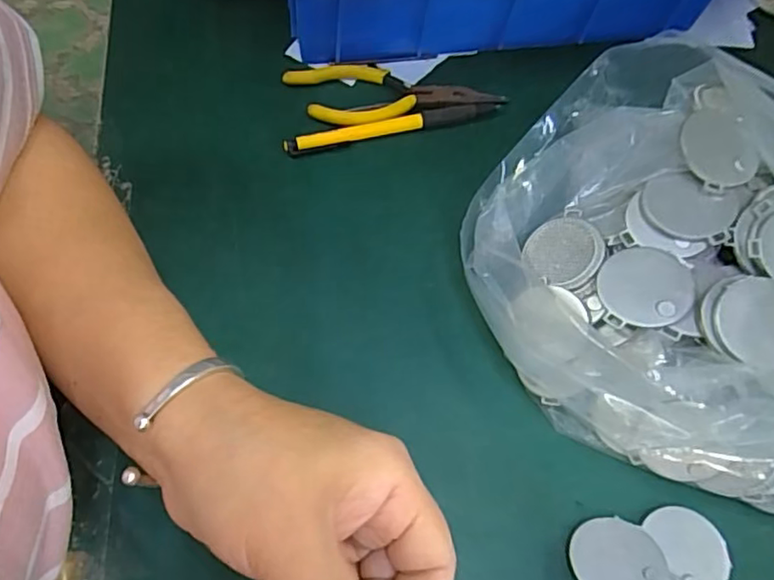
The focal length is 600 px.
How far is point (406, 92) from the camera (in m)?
0.387
